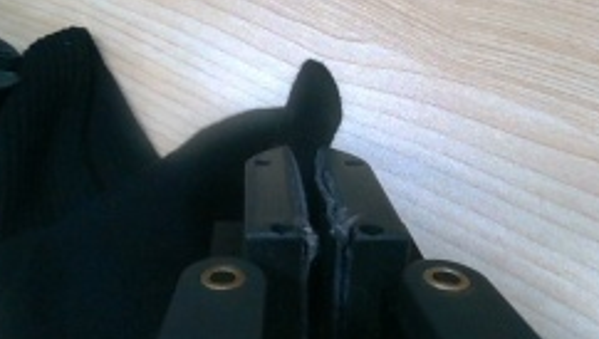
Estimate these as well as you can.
Less than 290 millimeters from the camera: is that where the sock at column 85, row 218 is? (Y/N)
Y.
Quick one: the spot at column 134, row 11 or the spot at column 511, row 211, which is farther out from the camera?
The spot at column 134, row 11.
Give the depth of the spot at column 248, row 300 relative to the camera.
Around 69 millimeters.
Find the distance between the spot at column 90, row 147 and the camera.
Around 195 millimeters.
